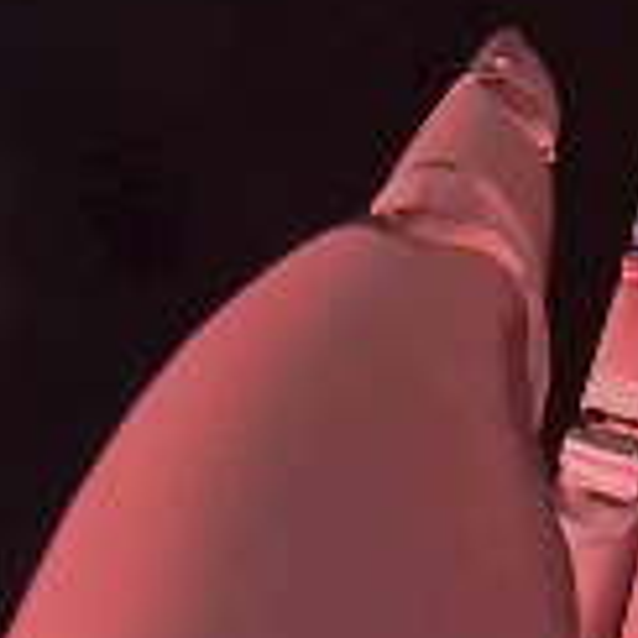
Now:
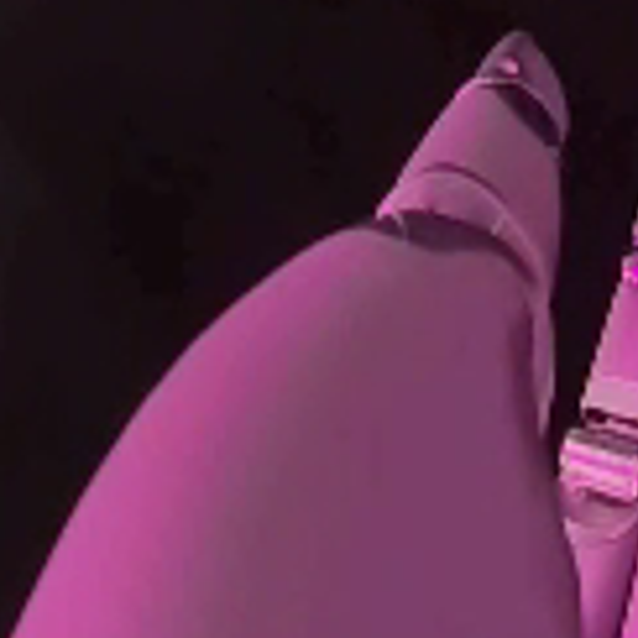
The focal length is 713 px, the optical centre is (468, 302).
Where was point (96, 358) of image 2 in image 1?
[65, 363]
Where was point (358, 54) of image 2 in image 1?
[334, 80]
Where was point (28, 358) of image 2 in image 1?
out of view
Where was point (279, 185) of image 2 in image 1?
[252, 205]
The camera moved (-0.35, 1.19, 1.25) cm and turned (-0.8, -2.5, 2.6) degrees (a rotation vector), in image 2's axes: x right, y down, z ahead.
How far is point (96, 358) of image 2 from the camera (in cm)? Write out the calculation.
Match in image 1: (65, 363)
Lens distortion: too large to triangulate
Depth ≈ 61.0 cm
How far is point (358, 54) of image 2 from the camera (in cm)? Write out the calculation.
Match in image 1: (334, 80)
Lens distortion: too large to triangulate
Depth ≈ 61.7 cm
